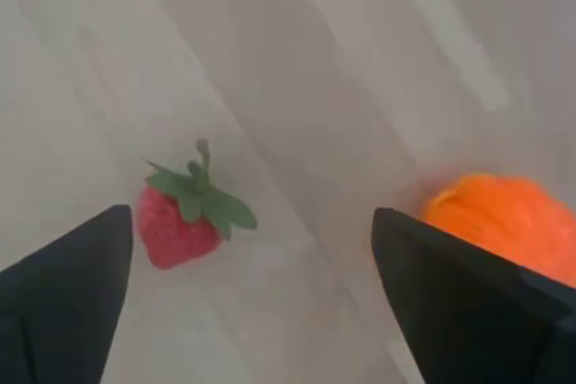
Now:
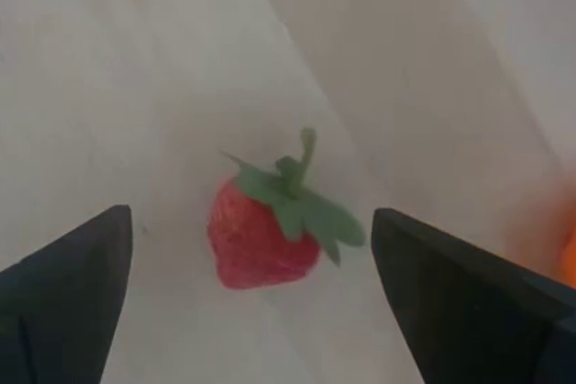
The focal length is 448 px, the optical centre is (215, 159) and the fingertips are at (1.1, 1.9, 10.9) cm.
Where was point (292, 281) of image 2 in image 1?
[201, 258]
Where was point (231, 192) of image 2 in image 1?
[151, 191]
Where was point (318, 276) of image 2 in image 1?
[220, 253]
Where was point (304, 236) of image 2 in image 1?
[203, 222]
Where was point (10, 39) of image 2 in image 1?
out of view
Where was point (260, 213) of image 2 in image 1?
[170, 204]
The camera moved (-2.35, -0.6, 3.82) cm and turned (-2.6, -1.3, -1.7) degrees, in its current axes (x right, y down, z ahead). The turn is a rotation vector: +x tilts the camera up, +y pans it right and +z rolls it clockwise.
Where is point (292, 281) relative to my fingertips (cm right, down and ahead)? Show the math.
Same point in image 1: (201, 258)
Lens distortion: small
With the camera's turn undone = (201, 258) rotated by (2.6, 1.3, 1.7) degrees = (209, 237)
Parallax in x = 209 - 292 = -83 px
Pixels from centre = 209 - 215 = -6 px
Depth = (focal length · move right - pixels from centre · move ahead) / parallax = (448 · (-2.35) - (-6) · 3.82) / (-83) = (-1052.8 - (-22.92)) / (-83) = -1029.88 / (-83) = 12.4 cm
Right of the camera = (x - centre x) · depth / focal length = (292 - 215) · 12.4 / 448 = 2.1 cm
Down from the camera = (y - centre y) · depth / focal length = (281 - 159) · 12.4 / 448 = 3.4 cm
From the fingertips = (right, down, depth) - fingertips = (2.1, 3.4, 12.4) - (1.1, 1.9, 10.9) = (1.0, 1.5, 1.5) cm
Between the fingers? no
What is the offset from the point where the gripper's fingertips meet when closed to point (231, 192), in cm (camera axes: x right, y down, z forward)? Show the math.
Same point in image 1: (151, 191)
Lens distortion: small
With the camera's turn undone = (151, 191) rotated by (2.6, 1.3, 1.7) degrees = (161, 169)
Parallax in x = 161 - 231 = -70 px
Pixels from centre = 161 - 215 = -54 px
Depth = (focal length · move right - pixels from centre · move ahead) / parallax = (448 · (-2.35) - (-54) · 3.82) / (-70) = (-1052.8 - (-206.28)) / (-70) = -846.52 / (-70) = 12.1 cm
Right of the camera = (x - centre x) · depth / focal length = (231 - 215) · 12.1 / 448 = 0.4 cm
Down from the camera = (y - centre y) · depth / focal length = (192 - 159) · 12.1 / 448 = 0.9 cm
From the fingertips = (right, down, depth) - fingertips = (0.4, 0.9, 12.1) - (1.1, 1.9, 10.9) = (-0.7, -1.0, 1.2) cm
Between the fingers? maybe
